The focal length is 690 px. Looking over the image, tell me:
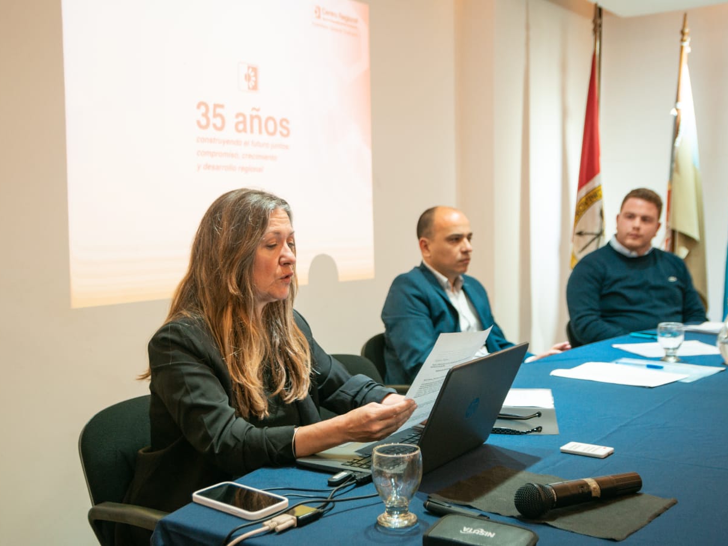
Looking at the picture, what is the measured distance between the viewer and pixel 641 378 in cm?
221

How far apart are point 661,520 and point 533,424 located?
59cm

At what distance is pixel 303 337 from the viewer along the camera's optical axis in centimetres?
195

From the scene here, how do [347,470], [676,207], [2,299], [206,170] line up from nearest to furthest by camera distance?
[347,470] < [2,299] < [206,170] < [676,207]

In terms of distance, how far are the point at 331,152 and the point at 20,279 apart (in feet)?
5.44

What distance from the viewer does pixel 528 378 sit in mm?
2293

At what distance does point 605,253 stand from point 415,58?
63.3 inches

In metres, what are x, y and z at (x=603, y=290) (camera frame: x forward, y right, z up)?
(3.71, 1.31, -0.09)

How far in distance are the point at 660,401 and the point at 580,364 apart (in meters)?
0.57

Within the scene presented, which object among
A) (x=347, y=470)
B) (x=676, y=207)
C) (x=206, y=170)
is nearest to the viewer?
(x=347, y=470)

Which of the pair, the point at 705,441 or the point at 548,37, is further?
the point at 548,37

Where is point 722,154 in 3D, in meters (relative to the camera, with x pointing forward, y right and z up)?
(5.08, 2.69, 0.89)

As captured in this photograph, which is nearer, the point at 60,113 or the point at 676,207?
the point at 60,113

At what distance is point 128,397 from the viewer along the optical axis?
2744mm

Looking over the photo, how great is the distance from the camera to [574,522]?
112cm

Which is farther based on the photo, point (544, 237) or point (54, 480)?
point (544, 237)

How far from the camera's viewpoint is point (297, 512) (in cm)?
117

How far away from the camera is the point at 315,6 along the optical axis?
3441 mm

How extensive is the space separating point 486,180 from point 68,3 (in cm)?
271

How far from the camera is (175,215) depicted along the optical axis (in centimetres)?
287

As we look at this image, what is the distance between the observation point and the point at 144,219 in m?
2.76

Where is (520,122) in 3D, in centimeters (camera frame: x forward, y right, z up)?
(468, 107, 103)

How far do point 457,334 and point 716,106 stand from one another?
15.2 feet
